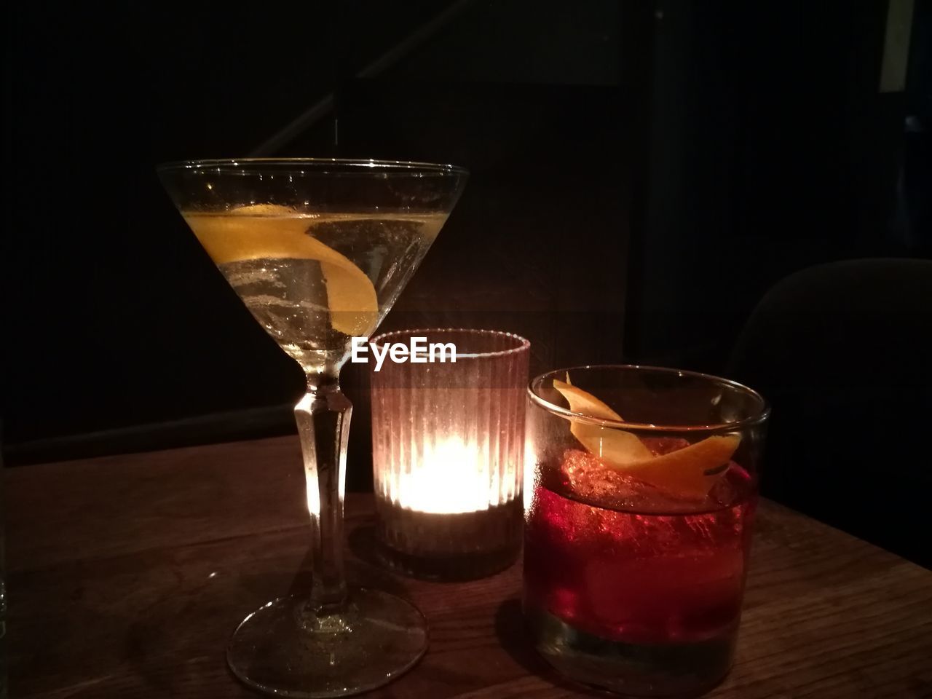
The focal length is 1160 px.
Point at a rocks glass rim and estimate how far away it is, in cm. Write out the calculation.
Position in the image: (641, 426)
Edge pixels: (528, 390), (769, 409)
Span in pixels = sqrt((769 - 528)**2 + (409 - 390)**2) = 242 px
Physical span ~ 8.2 cm
Depth = focal length * physical span / span in pixels = 1160 * 8.2 / 242 = 39.3 cm
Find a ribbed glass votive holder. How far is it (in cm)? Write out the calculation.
Position in the image: (450, 452)
Edge pixels: (445, 579), (454, 329)
Span in pixels = sqrt((454 - 445)**2 + (579 - 329)**2) = 250 px
Physical span ~ 9.8 cm
Depth = focal length * physical span / span in pixels = 1160 * 9.8 / 250 = 45.5 cm
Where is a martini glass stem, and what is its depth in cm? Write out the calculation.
Position in the image: (325, 483)
Edge pixels: (322, 373), (328, 612)
Span in pixels = sqrt((328 - 322)**2 + (612 - 373)**2) = 239 px
Physical span ~ 8.8 cm
Depth = focal length * physical span / span in pixels = 1160 * 8.8 / 239 = 42.7 cm
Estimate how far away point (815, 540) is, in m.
0.472
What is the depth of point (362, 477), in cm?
52.0
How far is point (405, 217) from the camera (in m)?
0.403
